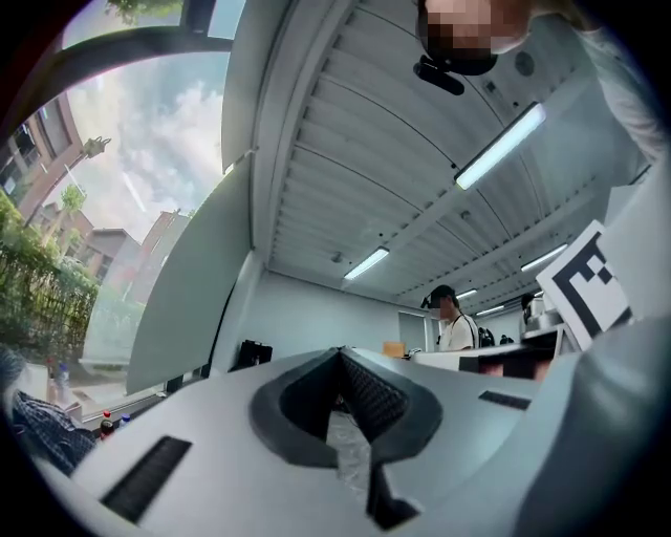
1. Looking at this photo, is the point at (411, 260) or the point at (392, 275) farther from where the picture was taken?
The point at (392, 275) is further away.
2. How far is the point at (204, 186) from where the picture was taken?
2.6 ft from the camera.
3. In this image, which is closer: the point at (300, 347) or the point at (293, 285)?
Should be the point at (300, 347).
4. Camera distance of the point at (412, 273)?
Roughly 11.4 ft from the viewpoint.
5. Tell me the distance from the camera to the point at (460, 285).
Roughly 12.1 ft.
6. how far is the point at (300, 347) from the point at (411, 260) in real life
About 9.9 ft, straight-line.
